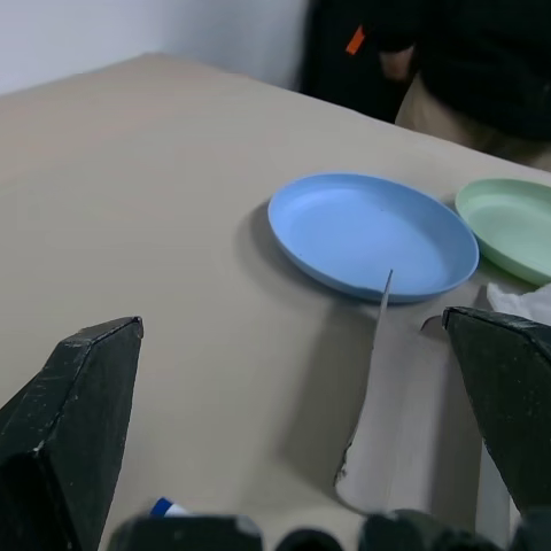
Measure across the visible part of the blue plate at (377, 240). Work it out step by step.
Real size ~ 18.1 cm
Edge pixels: (268, 207), (474, 269)
Apparent size = sqrt((474 - 268)**2 + (269 - 207)**2) = 215 px
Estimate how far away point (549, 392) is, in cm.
6.9
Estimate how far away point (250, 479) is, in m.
0.240
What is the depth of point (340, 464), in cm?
25.0
